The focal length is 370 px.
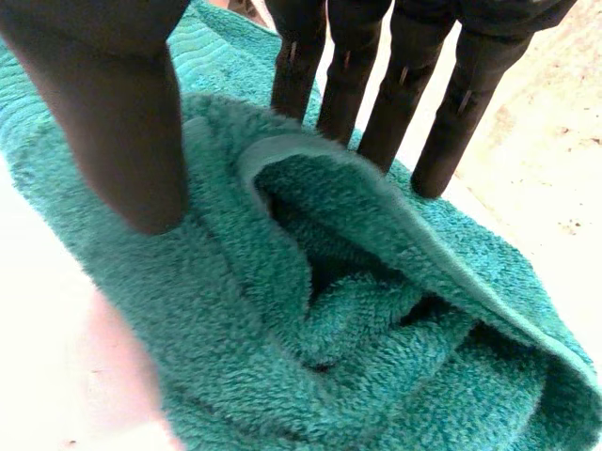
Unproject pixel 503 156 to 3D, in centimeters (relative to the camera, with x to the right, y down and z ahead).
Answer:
(32.2, -10.3, 57.5)

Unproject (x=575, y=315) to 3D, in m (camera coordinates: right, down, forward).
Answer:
(0.380, 0.127, 0.503)

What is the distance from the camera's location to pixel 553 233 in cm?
54.3

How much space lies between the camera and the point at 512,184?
0.572 metres

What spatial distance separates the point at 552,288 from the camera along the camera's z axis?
20.78 inches

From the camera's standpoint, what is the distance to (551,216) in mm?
543

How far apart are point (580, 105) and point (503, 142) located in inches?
4.07

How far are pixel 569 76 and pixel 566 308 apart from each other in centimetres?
32.3

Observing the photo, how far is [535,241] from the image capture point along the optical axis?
1.833 feet

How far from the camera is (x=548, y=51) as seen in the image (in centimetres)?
52.6

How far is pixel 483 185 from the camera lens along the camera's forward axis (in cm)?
59.8

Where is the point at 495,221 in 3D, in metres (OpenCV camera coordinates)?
(0.314, -0.002, 0.586)

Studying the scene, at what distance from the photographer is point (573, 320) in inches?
18.95

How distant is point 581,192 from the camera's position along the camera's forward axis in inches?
20.40
